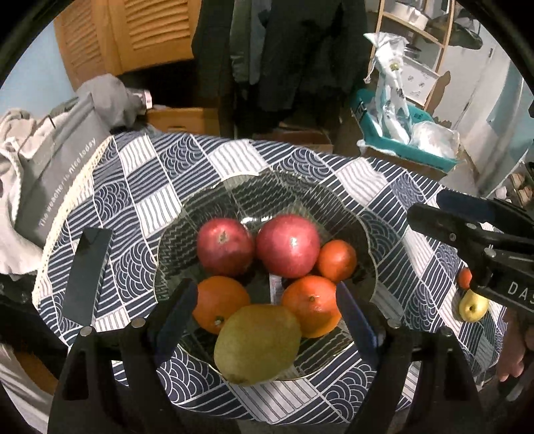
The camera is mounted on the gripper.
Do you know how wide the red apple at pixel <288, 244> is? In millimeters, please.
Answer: Something like 65 mm.
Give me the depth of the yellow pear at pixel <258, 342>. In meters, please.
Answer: I'd estimate 0.134 m.
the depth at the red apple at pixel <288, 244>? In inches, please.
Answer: About 7.6 in.
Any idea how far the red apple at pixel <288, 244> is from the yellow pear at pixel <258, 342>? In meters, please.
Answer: Estimated: 0.094 m.
